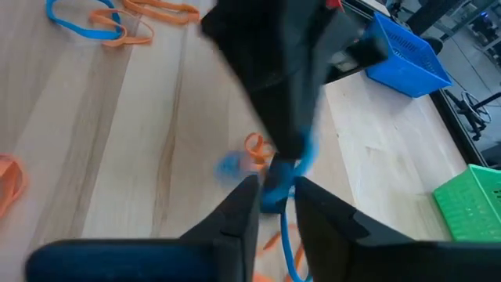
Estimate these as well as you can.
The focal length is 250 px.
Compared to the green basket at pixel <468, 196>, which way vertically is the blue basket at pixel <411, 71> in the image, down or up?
up
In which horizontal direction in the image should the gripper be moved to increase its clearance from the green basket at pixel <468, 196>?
left
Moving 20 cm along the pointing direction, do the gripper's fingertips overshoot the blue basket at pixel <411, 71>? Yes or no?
no
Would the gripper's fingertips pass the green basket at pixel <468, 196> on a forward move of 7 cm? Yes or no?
no
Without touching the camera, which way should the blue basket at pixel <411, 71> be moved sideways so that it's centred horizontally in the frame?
left
